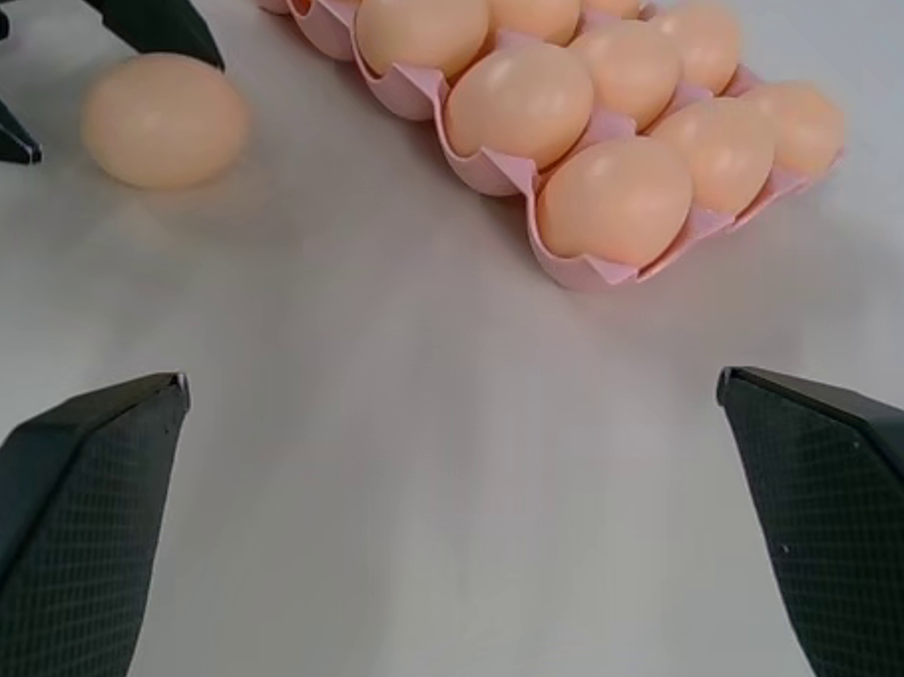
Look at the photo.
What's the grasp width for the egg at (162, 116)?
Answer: about 2.0 in
